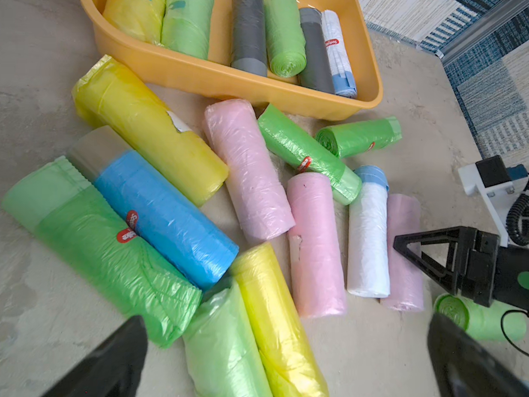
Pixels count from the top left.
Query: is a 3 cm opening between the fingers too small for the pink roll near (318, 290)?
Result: yep
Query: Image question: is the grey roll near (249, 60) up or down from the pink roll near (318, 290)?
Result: up
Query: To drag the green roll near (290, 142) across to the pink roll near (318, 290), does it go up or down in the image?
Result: down
